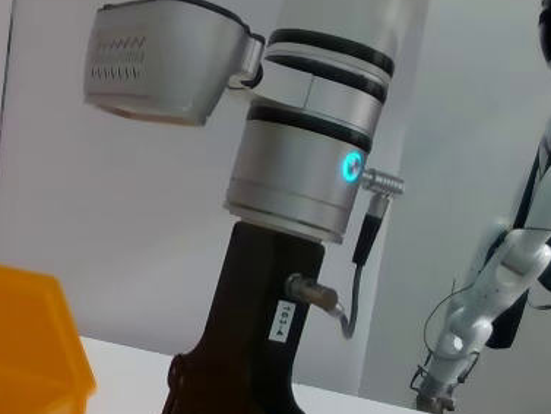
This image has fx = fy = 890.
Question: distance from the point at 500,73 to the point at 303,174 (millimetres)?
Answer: 2233

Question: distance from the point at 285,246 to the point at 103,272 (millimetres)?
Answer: 543

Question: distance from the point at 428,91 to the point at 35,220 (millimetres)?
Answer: 1775

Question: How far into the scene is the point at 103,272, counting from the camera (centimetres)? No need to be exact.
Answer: 89

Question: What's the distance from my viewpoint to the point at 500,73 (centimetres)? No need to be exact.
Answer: 249

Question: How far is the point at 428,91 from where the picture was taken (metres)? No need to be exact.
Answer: 2.51

